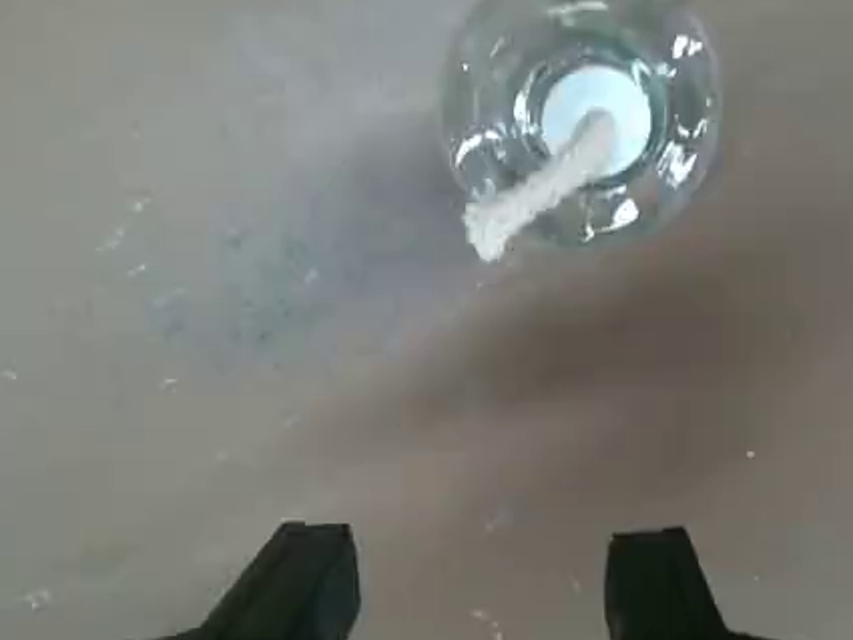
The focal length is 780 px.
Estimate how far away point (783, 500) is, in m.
0.293
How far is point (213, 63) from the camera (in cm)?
25.2
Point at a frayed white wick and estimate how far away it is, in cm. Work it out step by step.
Location: (492, 219)
Edge pixels: (470, 242), (617, 123)
Apparent span = sqrt((617 - 470)^2 + (242 - 123)^2) = 189 px
Real span ≈ 3.9 cm
Distance = focal length * real span / apparent span = 780 * 3.9 / 189 = 16.1 cm
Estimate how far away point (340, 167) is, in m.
0.260
